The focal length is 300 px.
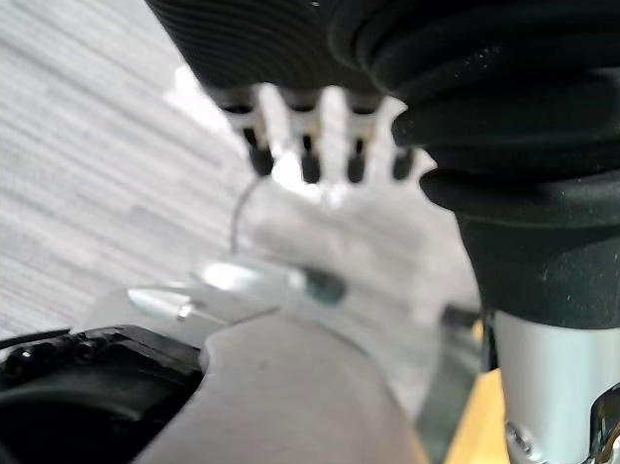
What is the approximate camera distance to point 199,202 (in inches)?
23.49

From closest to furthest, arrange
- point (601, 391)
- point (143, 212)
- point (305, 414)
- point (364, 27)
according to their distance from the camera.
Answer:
point (364, 27) → point (601, 391) → point (305, 414) → point (143, 212)

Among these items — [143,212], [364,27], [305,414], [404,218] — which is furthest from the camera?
[404,218]

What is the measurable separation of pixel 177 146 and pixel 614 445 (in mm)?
666

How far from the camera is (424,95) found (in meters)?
0.07

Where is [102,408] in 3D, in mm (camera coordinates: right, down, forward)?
(-74, 63, 109)

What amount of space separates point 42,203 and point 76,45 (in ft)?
1.01

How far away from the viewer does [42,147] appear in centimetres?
56.2

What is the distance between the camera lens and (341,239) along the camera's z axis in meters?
0.64

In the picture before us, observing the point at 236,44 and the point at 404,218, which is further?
the point at 404,218

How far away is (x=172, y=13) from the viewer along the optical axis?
0.07 meters

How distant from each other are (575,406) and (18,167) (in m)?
0.77

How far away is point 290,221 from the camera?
625mm

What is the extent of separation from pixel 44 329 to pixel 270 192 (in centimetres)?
46.0

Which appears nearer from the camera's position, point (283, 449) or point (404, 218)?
point (283, 449)

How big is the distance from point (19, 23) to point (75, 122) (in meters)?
0.22

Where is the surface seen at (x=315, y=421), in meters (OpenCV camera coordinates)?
(0.003, 0.078, 0.120)

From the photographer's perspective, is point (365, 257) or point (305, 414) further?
point (365, 257)

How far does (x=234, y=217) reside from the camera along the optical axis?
0.60 meters

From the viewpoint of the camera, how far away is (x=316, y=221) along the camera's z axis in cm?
63.4

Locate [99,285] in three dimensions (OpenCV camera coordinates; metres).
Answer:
(-0.370, 0.095, 0.544)

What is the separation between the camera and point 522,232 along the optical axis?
0.06m

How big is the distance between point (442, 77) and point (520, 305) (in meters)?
0.07
